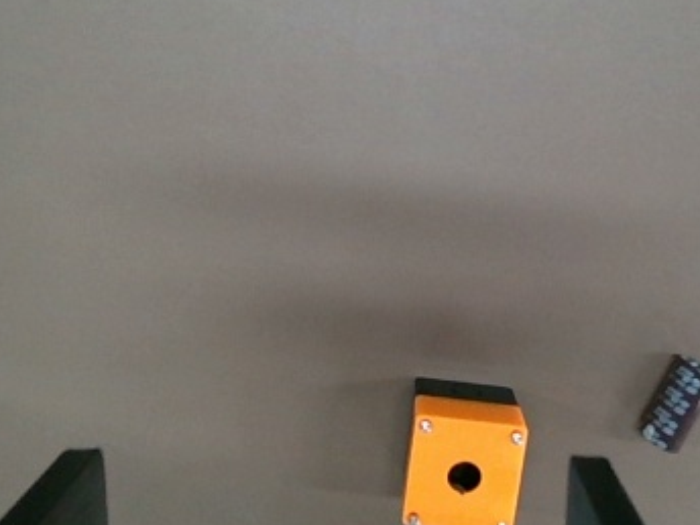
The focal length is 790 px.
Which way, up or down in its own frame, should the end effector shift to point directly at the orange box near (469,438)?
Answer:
Shift down.
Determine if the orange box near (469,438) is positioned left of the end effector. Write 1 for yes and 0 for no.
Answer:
0
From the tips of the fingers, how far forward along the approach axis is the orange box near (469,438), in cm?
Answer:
32.7 cm more.
